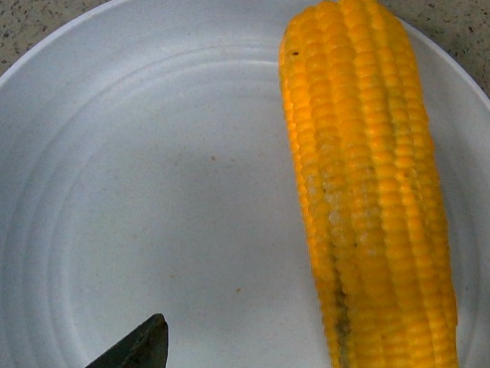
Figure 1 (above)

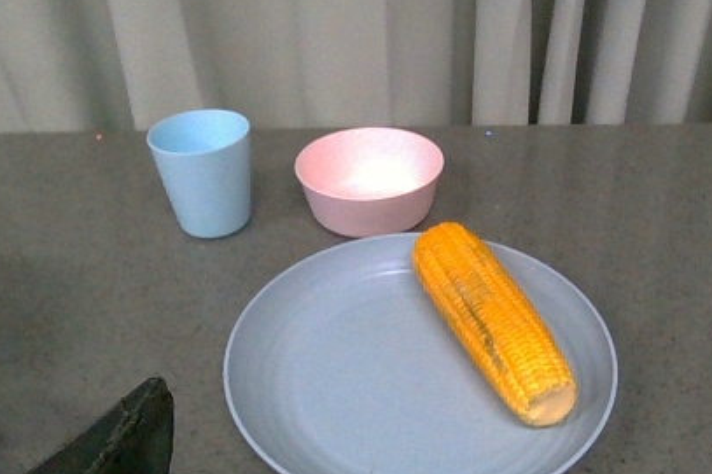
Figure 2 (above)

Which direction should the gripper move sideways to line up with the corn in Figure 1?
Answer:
Right.
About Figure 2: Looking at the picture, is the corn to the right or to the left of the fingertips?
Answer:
Right.
